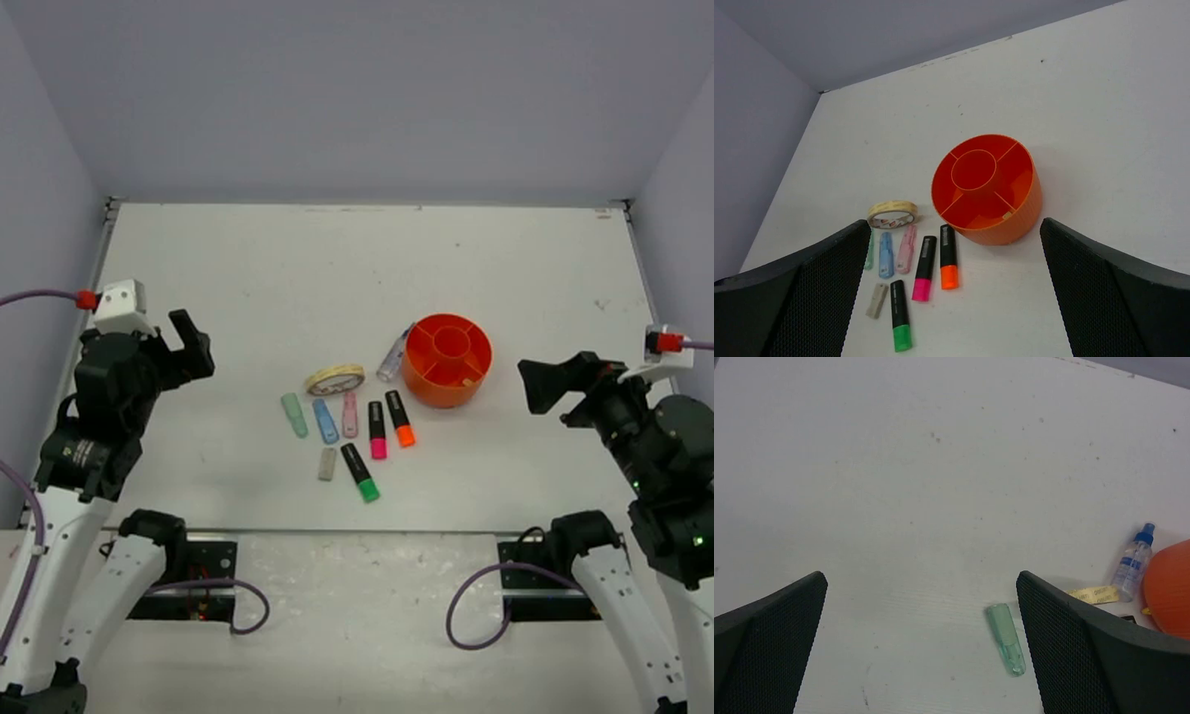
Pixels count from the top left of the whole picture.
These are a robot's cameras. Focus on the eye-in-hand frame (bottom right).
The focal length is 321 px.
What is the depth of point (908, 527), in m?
0.404
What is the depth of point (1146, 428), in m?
0.552
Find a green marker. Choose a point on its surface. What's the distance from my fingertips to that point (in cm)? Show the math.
Where the fingertips would meet: at (916, 593), depth ≈ 14.8 cm
Green marker: at (1006, 639), depth ≈ 37.5 cm
Ahead = object depth − fingertip depth = 37.5 − 14.8 = 22.7 cm
Right of the fingertips ≈ 9.2 cm
Down from the fingertips ≈ 9.2 cm
Total distance = √(ahead² + right² + down²) = √(22.7² + 9.2² + 9.2²) = 26.2 cm
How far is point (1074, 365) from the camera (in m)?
0.561
